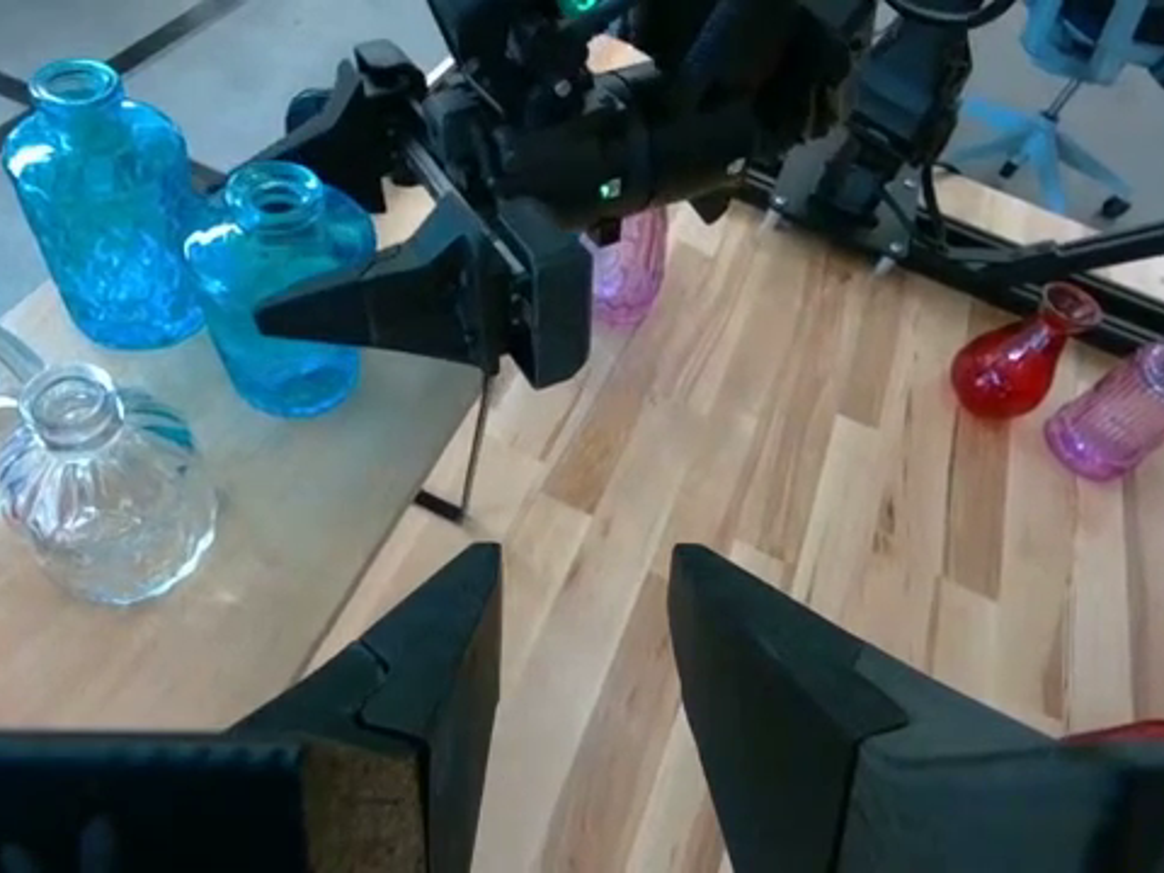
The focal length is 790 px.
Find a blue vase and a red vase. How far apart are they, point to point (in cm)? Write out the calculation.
Blue vase: pixel (98, 149), depth ≈ 27.9 cm
Red vase: pixel (1002, 364), depth ≈ 58.1 cm
Gap in the image plane ≈ 51.0 cm
Depth gap = 58.1 - 27.9 = 30.2 cm
Straight-line distance = √(gap in the image plane² + depth gap²) = √(51.0² + 30.2²) = 59.3 cm
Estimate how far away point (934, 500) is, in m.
0.554
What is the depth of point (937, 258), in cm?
68.8
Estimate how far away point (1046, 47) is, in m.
1.986
